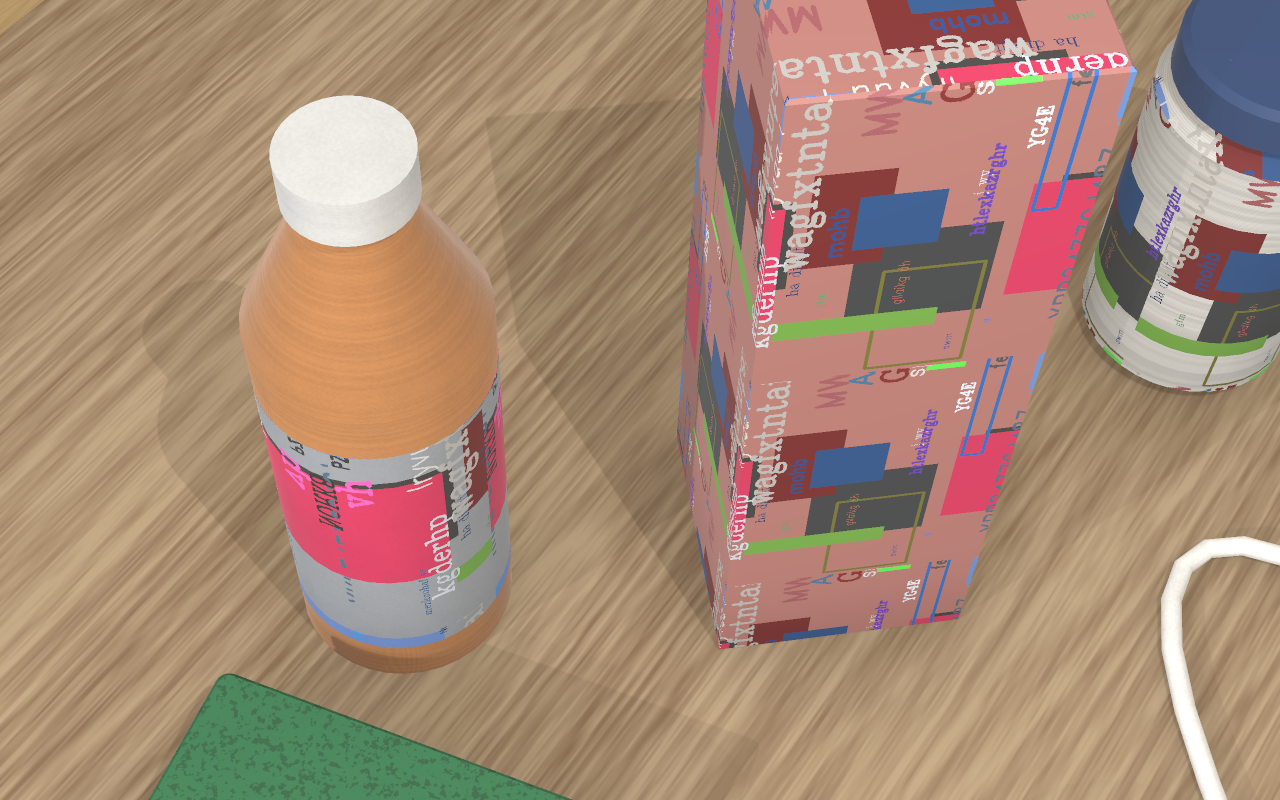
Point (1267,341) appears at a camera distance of 56.1 centimetres.
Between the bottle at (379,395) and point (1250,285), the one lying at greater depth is point (1250,285).
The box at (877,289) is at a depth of 40.4 centimetres.
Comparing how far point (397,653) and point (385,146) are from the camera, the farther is point (397,653).
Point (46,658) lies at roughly 52.2 centimetres from the camera.
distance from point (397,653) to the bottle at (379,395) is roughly 11.5 centimetres
